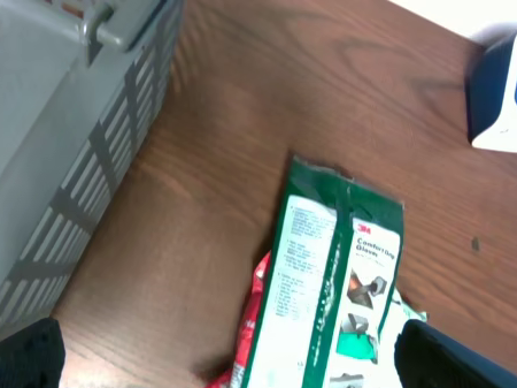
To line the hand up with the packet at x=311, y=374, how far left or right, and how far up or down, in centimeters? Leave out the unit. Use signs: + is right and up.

7.6, -20.5

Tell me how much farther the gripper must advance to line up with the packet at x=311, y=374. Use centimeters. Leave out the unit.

16.0

